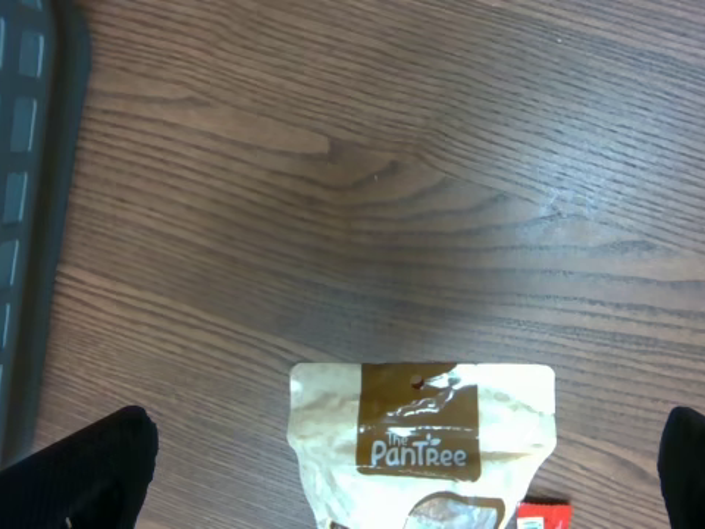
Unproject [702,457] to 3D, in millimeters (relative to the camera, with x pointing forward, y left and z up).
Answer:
(69, -55, -31)

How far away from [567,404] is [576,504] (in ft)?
0.220

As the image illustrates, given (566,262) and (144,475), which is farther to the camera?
(566,262)

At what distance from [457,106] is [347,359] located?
0.159m

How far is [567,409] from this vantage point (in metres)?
0.270

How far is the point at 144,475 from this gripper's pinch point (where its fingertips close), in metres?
0.050

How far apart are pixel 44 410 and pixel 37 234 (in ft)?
0.429

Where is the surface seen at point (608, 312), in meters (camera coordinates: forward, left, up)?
(0.256, -0.145, -0.027)

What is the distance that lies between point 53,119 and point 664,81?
32.9 cm

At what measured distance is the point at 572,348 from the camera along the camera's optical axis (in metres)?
0.264

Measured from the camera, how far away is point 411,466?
10.45 inches

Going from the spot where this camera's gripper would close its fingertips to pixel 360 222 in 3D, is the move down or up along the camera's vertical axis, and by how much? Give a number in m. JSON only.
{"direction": "up", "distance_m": 0.058}

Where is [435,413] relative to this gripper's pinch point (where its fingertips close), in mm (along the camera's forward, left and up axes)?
(178, -40, -52)

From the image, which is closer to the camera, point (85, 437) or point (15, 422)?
point (85, 437)

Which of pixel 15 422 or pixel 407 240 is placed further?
pixel 15 422

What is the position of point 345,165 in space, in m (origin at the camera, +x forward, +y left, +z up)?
(0.271, 0.003, 0.056)

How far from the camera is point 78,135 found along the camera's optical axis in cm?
29.9

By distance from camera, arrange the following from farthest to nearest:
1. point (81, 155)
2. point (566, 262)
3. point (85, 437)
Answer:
1. point (81, 155)
2. point (566, 262)
3. point (85, 437)

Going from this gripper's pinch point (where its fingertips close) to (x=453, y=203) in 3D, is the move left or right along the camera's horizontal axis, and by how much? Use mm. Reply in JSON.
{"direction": "right", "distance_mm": 48}

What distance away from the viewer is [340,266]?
282 millimetres

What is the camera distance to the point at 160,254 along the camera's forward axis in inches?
11.97

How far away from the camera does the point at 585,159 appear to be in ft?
0.803

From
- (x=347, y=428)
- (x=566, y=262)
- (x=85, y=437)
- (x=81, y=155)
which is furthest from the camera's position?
(x=81, y=155)

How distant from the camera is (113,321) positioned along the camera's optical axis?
1.048 ft

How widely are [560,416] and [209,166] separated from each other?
0.254m

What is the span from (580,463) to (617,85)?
218mm

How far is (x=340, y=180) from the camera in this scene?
273mm
